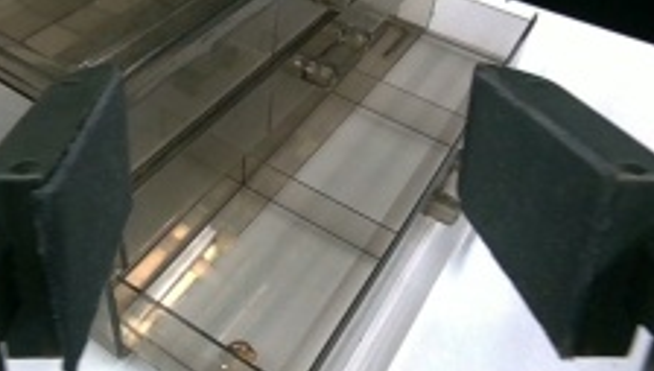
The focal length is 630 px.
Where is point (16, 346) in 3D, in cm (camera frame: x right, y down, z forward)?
(-4.0, 2.1, 7.8)

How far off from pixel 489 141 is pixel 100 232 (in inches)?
2.48

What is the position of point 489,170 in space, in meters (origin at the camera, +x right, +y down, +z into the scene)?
(0.026, -0.003, 0.107)

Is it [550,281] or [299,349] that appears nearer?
[550,281]

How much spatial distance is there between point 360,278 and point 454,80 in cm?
12.9

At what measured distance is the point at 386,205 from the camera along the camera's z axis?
252 millimetres

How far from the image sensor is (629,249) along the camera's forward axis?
0.084 metres

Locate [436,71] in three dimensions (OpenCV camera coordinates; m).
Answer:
(0.053, -0.056, 0.315)

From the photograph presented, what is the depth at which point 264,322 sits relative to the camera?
0.211m

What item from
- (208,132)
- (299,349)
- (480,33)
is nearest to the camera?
(208,132)

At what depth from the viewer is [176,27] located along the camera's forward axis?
0.145m

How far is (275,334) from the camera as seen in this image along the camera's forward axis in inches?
8.24

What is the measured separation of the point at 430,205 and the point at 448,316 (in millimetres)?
38

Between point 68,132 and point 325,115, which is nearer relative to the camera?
point 68,132

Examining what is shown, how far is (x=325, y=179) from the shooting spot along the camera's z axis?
257 mm

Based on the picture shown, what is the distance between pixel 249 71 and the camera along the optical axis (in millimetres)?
183

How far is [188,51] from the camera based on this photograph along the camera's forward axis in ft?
0.491

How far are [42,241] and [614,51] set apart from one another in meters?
0.341

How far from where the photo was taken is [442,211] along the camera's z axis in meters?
0.233

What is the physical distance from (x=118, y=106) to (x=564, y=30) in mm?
315

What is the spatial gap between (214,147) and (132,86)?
5.1 centimetres

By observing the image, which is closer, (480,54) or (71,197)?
(71,197)

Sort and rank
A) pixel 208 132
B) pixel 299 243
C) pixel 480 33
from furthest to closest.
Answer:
pixel 480 33 → pixel 299 243 → pixel 208 132
